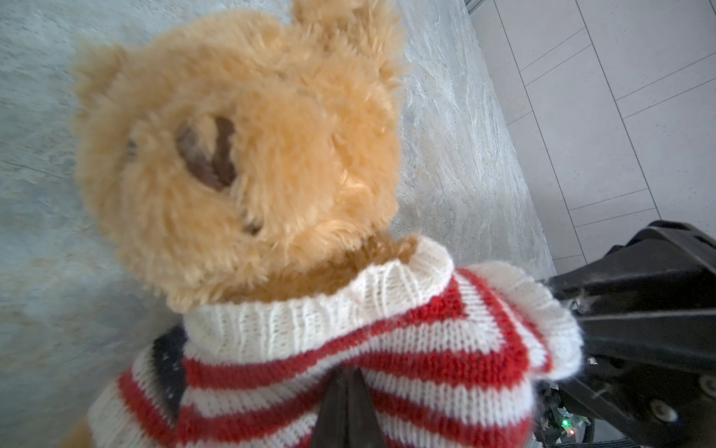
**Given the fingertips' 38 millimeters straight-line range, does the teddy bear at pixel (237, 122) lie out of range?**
Yes

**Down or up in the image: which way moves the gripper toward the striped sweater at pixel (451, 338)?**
Up

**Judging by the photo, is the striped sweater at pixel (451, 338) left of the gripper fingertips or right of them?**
Right

